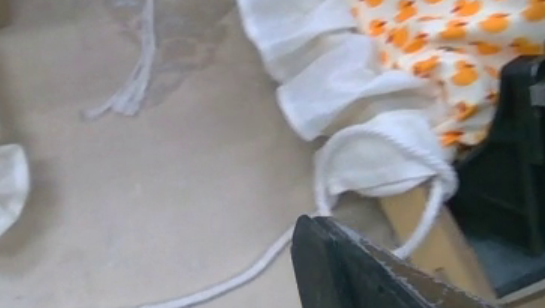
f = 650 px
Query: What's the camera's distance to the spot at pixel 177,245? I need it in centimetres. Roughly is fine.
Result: 45 cm
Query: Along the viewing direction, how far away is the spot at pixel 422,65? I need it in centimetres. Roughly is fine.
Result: 39 cm
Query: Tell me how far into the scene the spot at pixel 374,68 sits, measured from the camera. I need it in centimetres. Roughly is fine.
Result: 40 cm
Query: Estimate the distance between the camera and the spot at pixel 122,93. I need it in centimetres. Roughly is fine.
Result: 48 cm
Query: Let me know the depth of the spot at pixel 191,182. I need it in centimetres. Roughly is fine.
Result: 47 cm
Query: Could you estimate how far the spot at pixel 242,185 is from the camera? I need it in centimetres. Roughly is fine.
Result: 47 cm
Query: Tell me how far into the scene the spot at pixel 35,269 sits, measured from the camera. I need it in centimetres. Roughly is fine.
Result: 42 cm
